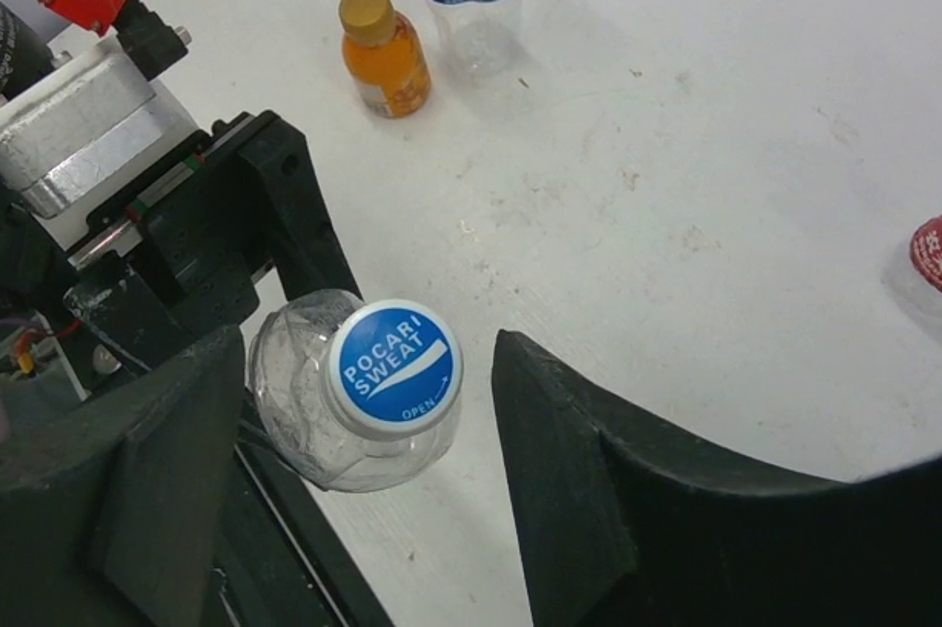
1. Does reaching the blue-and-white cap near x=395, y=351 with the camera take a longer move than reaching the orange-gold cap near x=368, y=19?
no
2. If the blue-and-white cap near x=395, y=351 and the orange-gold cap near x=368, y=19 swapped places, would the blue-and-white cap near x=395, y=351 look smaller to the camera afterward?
yes
